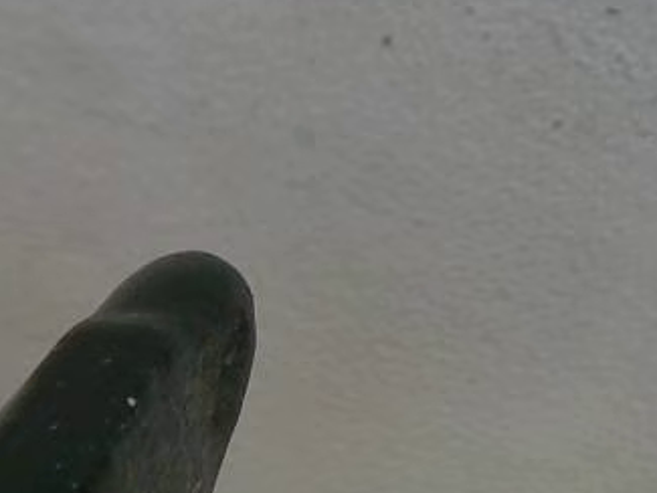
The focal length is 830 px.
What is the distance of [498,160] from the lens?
0.643 ft

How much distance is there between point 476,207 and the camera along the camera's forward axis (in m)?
0.205

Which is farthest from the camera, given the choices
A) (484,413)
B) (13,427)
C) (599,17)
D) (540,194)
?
(484,413)

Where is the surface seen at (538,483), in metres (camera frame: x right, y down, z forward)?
(0.067, 0.076, 0.256)

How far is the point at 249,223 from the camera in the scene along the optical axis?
0.222m

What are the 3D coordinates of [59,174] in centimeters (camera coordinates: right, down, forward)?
(-6.9, -1.9, 22.6)

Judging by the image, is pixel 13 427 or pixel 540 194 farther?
pixel 540 194

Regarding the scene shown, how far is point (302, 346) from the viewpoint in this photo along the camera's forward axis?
242 mm

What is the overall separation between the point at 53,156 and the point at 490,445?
14.9 cm

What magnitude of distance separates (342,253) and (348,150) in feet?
0.102

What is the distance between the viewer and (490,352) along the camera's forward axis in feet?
0.754

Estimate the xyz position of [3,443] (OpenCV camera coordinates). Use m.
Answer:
(-0.025, 0.015, 0.067)

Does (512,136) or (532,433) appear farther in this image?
(532,433)

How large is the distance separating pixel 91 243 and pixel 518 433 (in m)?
0.135

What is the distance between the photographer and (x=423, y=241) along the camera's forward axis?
214 mm

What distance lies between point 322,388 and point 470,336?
1.96 inches

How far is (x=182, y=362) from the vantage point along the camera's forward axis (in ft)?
0.264

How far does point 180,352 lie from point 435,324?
0.154 meters

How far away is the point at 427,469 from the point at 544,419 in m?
0.044

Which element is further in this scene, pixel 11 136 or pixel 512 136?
pixel 11 136

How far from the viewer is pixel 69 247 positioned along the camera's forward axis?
0.239 m

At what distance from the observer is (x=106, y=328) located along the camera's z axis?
83mm

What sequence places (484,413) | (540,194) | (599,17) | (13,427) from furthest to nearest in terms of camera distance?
(484,413), (540,194), (599,17), (13,427)
